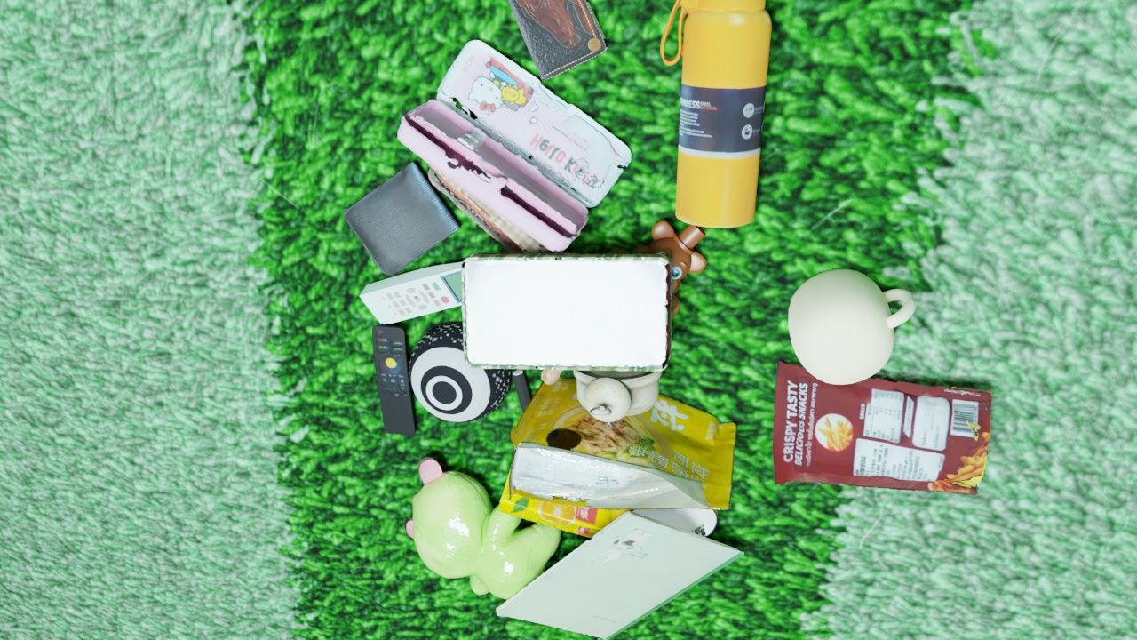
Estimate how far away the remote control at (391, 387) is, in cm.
97.3
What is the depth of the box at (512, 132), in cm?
80.9
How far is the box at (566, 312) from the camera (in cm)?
80.0
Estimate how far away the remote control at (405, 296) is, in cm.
91.8
